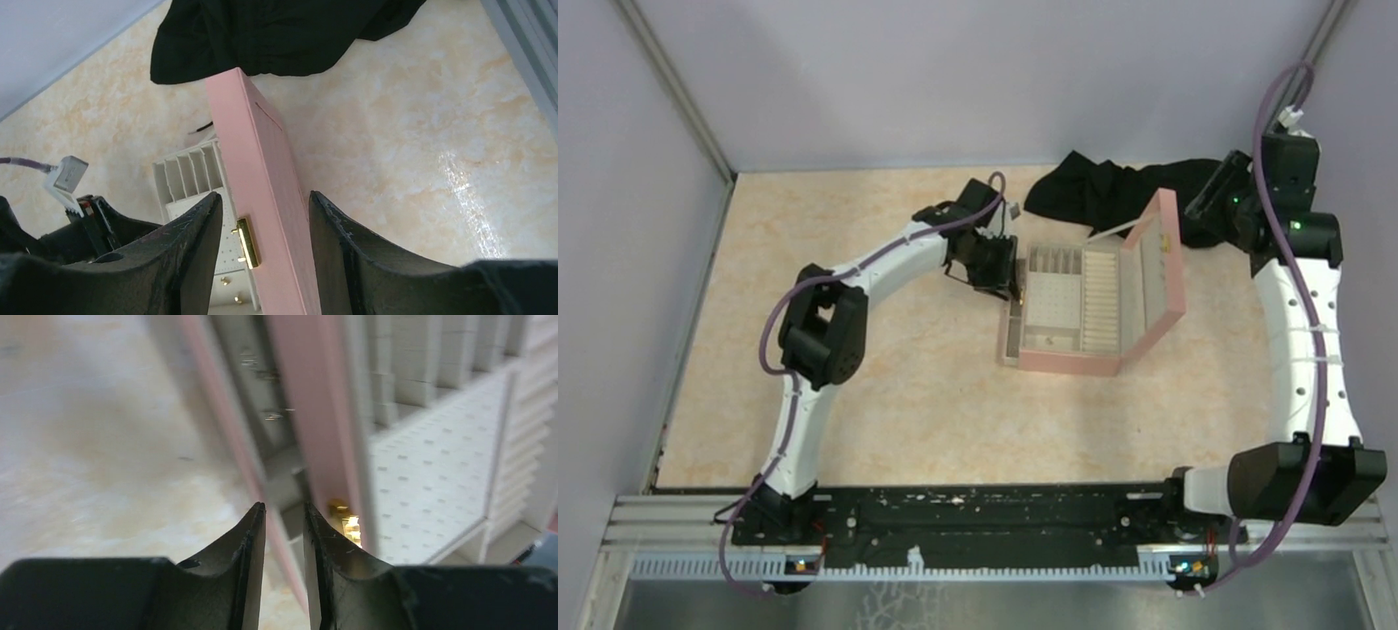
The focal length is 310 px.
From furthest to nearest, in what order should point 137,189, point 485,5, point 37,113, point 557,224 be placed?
1. point 37,113
2. point 137,189
3. point 485,5
4. point 557,224

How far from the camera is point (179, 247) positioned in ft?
0.27

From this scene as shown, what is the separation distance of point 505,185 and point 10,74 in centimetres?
82.2

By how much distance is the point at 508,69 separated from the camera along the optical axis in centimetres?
35.7

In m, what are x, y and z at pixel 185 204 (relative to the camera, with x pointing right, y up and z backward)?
(-0.147, -0.073, -0.484)

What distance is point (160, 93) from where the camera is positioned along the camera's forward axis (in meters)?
0.53

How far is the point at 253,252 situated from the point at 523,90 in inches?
14.27

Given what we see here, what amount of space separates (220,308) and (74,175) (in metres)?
0.29

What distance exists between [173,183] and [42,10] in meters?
0.33

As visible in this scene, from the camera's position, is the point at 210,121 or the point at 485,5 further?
the point at 210,121

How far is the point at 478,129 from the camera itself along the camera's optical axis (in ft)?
1.21

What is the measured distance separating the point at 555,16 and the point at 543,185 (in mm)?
188

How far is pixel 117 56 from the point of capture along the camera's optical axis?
1.845 ft

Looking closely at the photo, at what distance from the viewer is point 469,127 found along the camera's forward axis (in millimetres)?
370

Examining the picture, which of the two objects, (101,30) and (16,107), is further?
(16,107)

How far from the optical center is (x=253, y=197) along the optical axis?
19.3 cm

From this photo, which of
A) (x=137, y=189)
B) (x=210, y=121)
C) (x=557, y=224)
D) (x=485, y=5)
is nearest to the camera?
(x=557, y=224)

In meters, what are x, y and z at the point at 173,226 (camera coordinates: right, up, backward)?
(-0.033, -0.022, -0.097)

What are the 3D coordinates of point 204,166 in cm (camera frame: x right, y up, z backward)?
(-11.8, -1.5, -48.8)

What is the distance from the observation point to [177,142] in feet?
1.69

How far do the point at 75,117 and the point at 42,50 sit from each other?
13.0 centimetres

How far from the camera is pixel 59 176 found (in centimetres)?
35.8

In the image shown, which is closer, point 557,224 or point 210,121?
point 557,224
